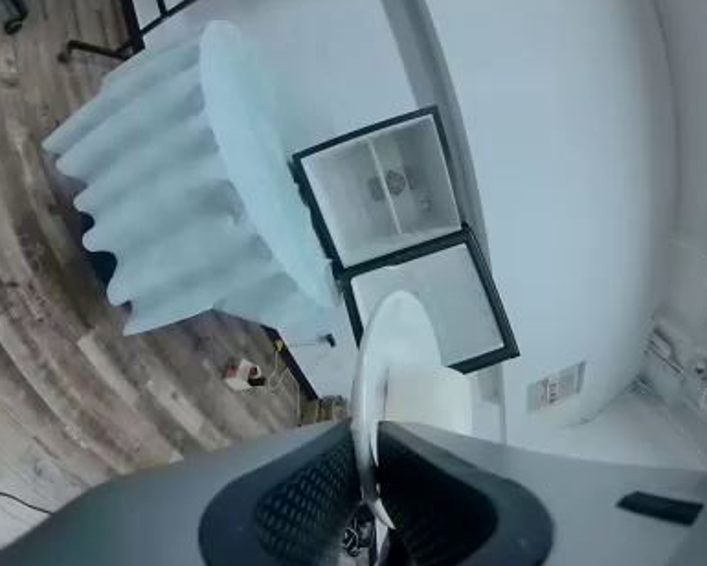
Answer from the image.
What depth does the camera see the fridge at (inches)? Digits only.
36.4
